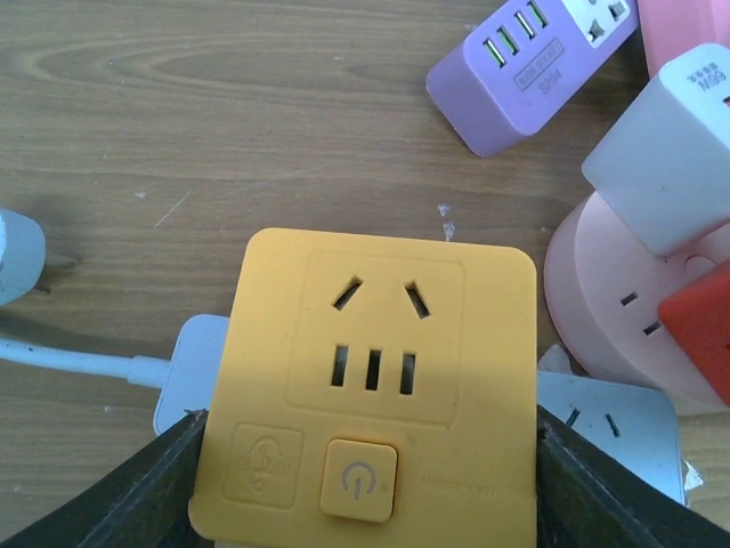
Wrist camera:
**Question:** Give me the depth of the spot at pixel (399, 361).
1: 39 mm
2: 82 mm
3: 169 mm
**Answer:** 2

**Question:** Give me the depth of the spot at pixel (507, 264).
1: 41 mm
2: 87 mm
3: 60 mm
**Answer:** 2

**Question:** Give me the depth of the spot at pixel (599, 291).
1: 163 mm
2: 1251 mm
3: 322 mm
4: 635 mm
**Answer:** 1

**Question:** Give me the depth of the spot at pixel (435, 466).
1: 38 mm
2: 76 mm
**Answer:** 2

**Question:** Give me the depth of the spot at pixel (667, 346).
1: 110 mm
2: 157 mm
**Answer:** 2

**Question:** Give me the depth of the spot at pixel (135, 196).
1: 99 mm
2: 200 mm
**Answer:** 2

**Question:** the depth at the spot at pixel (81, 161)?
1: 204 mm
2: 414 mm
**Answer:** 1

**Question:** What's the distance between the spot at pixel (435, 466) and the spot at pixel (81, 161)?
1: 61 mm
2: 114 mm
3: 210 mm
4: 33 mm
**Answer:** 3

